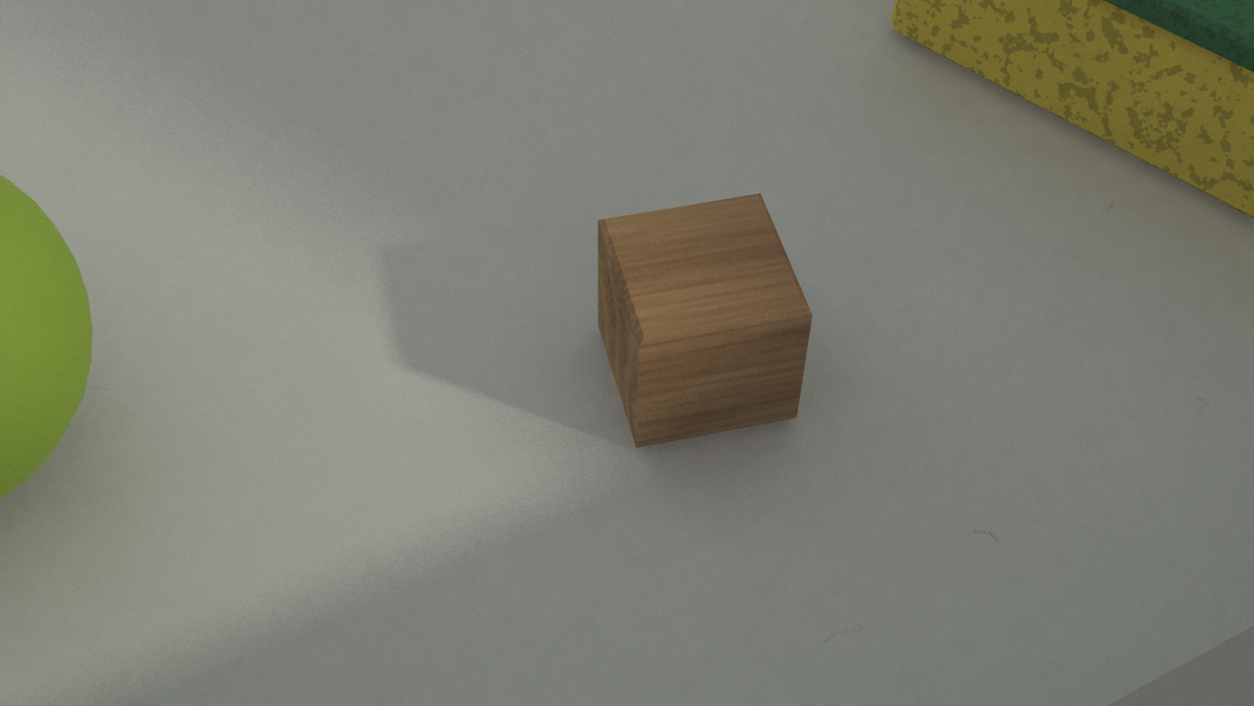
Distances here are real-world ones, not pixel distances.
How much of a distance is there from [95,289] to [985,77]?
6.94 inches

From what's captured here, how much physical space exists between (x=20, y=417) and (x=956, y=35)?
0.193 metres

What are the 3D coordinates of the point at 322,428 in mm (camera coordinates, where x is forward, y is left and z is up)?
(270, 51, -13)

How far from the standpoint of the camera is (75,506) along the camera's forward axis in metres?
0.259

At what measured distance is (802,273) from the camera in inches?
11.59

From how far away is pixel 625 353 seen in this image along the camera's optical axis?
0.261m

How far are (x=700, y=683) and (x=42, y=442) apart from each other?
0.341 ft

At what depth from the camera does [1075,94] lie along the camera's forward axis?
1.031ft

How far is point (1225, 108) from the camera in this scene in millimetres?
293

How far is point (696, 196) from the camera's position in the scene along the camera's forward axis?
0.307m

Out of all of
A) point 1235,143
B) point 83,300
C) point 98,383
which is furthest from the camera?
point 1235,143

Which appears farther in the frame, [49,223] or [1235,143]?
[1235,143]

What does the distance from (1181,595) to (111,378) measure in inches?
7.00

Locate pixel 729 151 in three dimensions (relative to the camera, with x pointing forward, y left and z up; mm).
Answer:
(315, -20, 39)

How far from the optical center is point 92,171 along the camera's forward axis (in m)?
0.309

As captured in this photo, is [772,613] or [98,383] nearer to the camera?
[772,613]

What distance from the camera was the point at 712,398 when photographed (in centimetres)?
26.2

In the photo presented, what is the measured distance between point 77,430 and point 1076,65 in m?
0.193

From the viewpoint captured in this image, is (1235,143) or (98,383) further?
(1235,143)

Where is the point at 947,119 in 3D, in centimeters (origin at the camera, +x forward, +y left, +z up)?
(32.2, -6.3, 4.6)

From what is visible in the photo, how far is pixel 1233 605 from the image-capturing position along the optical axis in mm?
251

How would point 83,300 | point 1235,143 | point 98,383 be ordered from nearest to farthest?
point 83,300, point 98,383, point 1235,143

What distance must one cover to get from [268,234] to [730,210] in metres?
0.089
